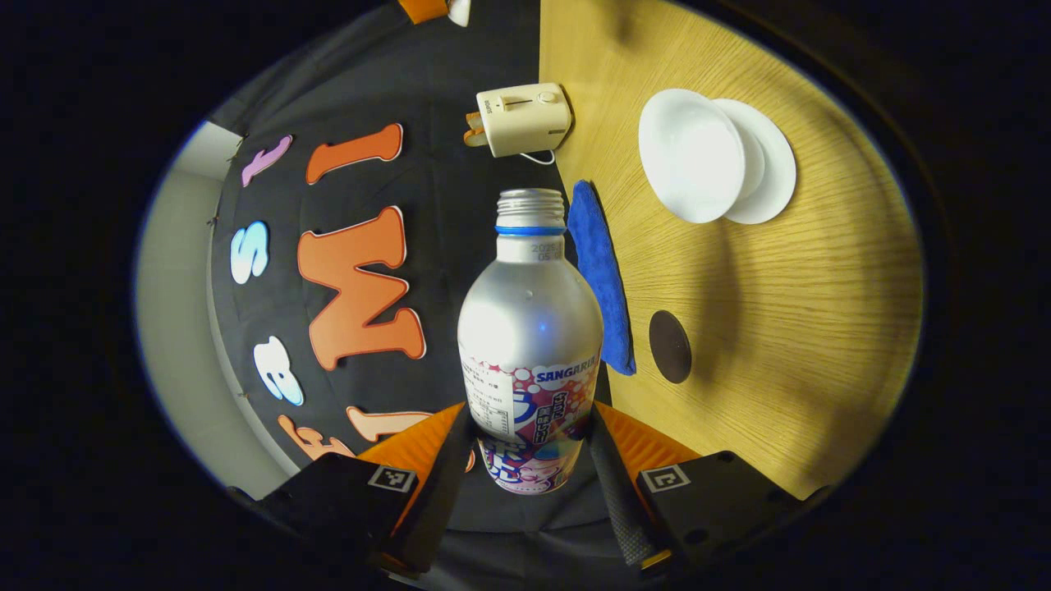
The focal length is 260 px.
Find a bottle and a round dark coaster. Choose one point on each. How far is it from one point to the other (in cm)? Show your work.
Bottle: at (530, 314), depth ≈ 8.8 cm
Round dark coaster: at (669, 343), depth ≈ 25.5 cm
Offset across the image ≈ 16.3 cm
Depth offset = 25.5 - 8.8 = 16.7 cm
Distance = √(offset across the image² + depth offset²) = √(16.3² + 16.7²) = 23.3 cm
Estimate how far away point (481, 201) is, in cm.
52.7
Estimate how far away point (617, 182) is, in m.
0.276
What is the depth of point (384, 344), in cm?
49.2
